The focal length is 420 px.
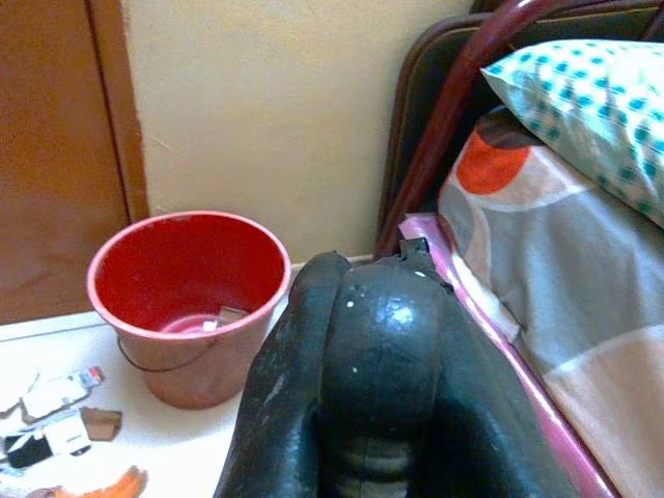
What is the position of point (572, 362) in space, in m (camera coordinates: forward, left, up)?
(0.527, -0.299, -0.149)

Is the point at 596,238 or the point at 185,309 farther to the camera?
the point at 185,309

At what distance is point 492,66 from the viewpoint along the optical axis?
0.60 m

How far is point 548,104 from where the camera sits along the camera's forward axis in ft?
1.79

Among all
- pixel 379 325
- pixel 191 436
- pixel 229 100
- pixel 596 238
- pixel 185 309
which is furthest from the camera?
pixel 185 309

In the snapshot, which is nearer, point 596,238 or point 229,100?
point 596,238

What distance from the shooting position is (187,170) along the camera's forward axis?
0.73 m

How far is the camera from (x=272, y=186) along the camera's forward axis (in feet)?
2.65

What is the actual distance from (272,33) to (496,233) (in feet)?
1.43

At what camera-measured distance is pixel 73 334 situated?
33.24 inches

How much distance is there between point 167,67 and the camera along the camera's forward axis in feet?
1.96

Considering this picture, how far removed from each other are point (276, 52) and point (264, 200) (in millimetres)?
284

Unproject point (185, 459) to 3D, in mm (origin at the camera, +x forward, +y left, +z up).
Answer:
(727, 252, -372)

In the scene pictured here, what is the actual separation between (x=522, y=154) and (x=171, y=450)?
29.06 inches

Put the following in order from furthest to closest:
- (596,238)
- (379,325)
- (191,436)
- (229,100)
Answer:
(191,436)
(229,100)
(596,238)
(379,325)

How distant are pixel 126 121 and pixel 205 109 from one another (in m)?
0.12

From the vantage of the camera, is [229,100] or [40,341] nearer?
[229,100]

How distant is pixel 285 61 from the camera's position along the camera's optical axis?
0.65 metres

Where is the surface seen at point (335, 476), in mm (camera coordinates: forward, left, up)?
(60, -1, -33)

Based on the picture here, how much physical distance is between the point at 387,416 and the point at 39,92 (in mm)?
687

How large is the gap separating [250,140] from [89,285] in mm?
336

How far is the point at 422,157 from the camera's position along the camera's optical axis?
0.73 metres

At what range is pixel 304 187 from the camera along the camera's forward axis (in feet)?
2.74
